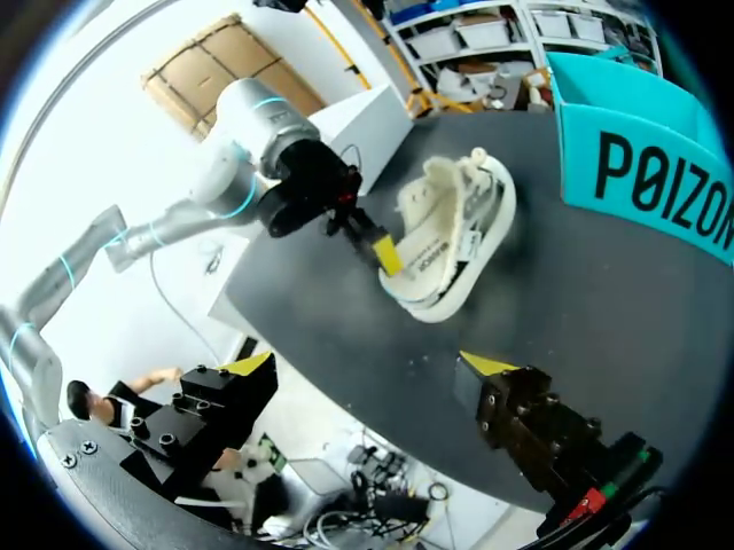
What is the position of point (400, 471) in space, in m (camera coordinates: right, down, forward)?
(0.129, 0.741, 0.661)

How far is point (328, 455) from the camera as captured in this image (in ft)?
2.802

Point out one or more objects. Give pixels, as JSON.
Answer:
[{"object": "shoebox", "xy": [642, 172]}]

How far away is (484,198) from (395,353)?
0.218 metres

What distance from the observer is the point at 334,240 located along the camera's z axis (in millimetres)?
478

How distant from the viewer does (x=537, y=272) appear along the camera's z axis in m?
0.237

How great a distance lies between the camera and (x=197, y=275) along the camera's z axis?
4.212 feet

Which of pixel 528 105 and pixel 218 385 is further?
pixel 528 105

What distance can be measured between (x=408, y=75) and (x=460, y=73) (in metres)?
0.606

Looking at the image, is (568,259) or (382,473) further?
(382,473)

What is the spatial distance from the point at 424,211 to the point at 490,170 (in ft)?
0.383

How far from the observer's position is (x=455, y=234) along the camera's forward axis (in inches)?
9.01

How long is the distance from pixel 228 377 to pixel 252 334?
1.414 metres

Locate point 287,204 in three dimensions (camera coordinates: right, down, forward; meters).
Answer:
(-0.078, -0.066, 0.226)

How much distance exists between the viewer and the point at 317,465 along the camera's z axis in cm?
77.6

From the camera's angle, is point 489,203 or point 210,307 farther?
point 210,307

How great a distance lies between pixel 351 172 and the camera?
0.778 ft

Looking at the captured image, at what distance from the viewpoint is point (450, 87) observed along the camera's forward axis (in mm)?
1872
